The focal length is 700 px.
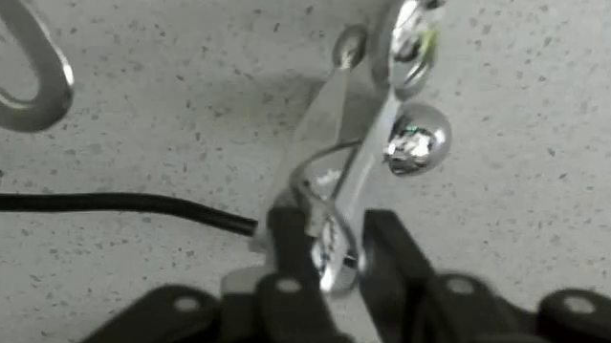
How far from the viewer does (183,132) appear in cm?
28.7

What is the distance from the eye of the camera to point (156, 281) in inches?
12.84

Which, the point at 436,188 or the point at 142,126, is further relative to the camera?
the point at 436,188

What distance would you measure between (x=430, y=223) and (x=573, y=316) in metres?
0.200

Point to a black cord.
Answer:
(14, 203)

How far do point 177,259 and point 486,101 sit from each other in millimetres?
150

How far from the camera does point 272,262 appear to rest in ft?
0.476

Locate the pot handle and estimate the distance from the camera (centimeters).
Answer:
[38, 104], 15.2 centimeters

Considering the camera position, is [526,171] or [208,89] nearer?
[208,89]

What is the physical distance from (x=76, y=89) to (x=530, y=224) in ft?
0.672

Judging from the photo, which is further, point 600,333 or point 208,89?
point 208,89

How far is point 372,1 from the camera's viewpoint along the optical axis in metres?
0.267

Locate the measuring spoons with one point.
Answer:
(376, 148)

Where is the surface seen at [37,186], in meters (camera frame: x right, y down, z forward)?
(-0.116, 0.007, 0.293)

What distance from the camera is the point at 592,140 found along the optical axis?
0.307 m

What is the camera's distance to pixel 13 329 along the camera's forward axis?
33.2 centimetres

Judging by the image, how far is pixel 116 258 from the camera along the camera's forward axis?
1.041 ft

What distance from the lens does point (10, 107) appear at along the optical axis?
0.153 metres

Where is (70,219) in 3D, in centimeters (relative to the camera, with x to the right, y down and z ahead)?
(-10.5, 2.1, 30.3)

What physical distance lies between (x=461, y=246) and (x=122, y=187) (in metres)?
0.155
